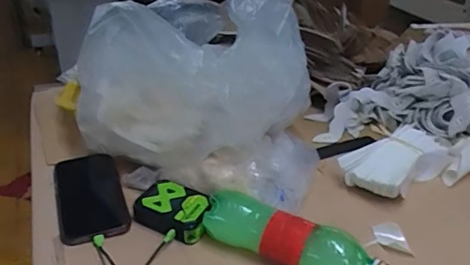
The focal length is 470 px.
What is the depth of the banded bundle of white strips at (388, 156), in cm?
65.5
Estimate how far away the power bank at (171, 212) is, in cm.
57.6
